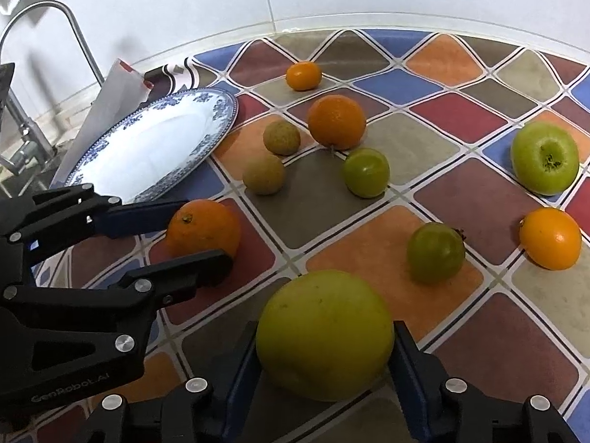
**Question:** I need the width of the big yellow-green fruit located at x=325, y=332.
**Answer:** 44 mm

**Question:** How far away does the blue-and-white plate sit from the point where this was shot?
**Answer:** 251 mm

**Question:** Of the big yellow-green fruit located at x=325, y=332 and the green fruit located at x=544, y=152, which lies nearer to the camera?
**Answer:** the big yellow-green fruit

